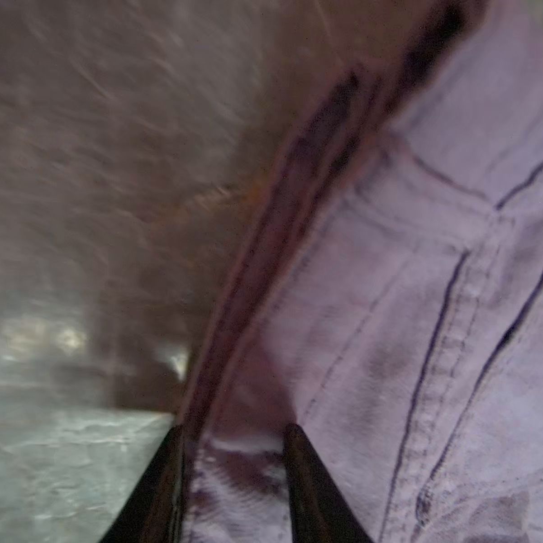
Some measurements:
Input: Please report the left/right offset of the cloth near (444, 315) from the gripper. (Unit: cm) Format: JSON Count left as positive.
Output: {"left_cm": -6.7}
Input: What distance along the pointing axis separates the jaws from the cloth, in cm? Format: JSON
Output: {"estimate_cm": 1.8}
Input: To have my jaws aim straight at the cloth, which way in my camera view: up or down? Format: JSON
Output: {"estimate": "up"}
